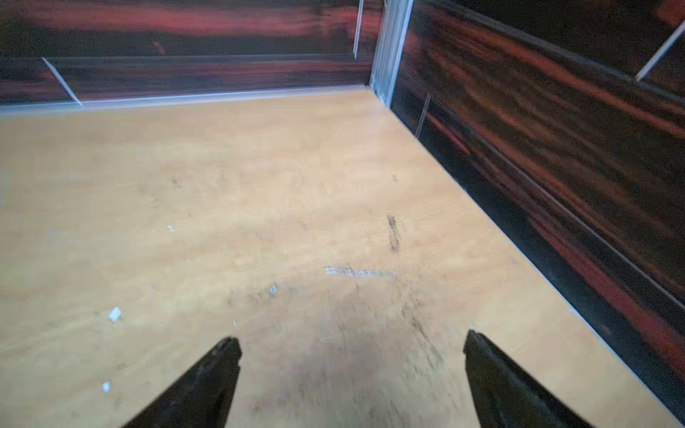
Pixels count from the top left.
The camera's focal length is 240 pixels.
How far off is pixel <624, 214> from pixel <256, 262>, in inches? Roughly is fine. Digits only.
13

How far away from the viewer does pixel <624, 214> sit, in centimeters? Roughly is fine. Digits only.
21

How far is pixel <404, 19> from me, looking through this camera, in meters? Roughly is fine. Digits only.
0.42

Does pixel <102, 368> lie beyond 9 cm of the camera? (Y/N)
Y

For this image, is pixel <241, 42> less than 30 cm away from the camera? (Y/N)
N

